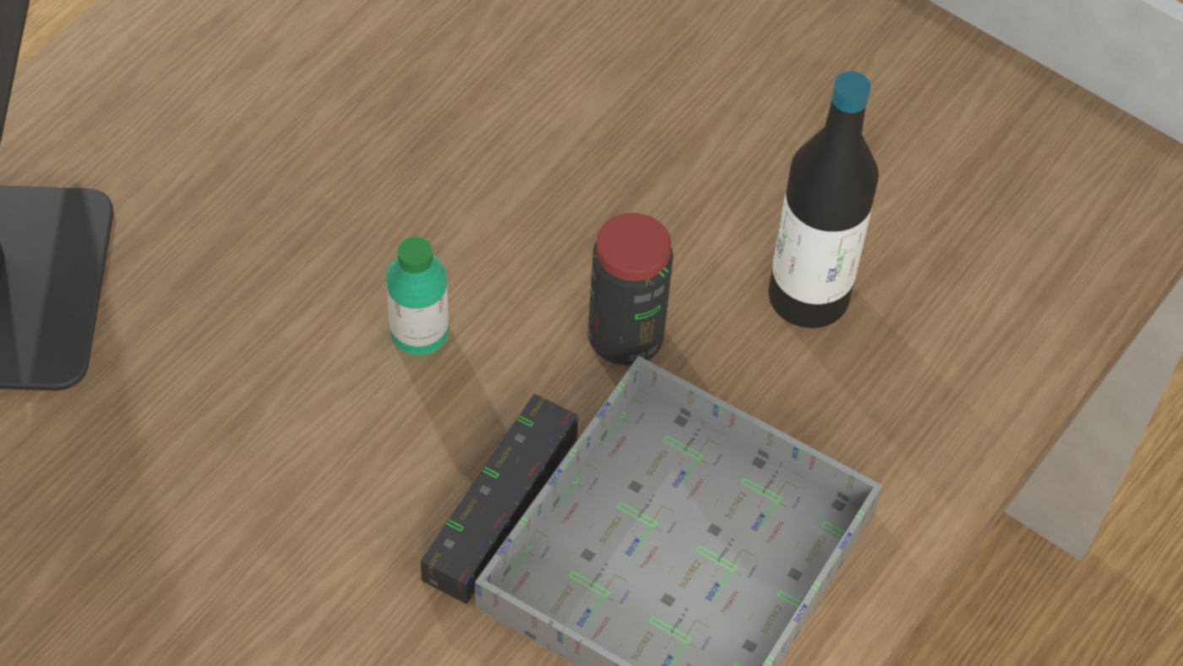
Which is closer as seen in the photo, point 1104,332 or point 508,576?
point 508,576

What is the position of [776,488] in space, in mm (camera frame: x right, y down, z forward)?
(161, 135, 1934)

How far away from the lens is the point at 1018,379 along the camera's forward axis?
200.9 cm

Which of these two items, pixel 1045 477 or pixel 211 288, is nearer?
pixel 211 288

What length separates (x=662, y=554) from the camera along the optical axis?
1894 mm

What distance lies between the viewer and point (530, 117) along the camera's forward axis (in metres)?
2.156

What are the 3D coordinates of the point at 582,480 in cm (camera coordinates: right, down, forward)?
(-0.8, 12.9, 193.1)

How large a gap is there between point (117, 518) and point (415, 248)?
34.4 centimetres

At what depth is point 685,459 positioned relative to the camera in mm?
1947

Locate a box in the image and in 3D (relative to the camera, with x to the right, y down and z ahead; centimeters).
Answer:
(499,497), at (-7.8, 14.0, 188.0)

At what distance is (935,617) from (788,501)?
0.878 m

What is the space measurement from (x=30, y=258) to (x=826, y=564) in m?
0.780

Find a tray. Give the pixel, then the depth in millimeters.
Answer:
(677, 535), 1905 millimeters

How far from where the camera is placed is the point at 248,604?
185.7 centimetres

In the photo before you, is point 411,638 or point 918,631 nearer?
point 411,638

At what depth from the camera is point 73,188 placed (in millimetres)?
2078

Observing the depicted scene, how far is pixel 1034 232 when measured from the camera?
2.101 meters

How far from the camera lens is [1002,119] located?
7.137 feet

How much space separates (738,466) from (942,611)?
0.888 metres
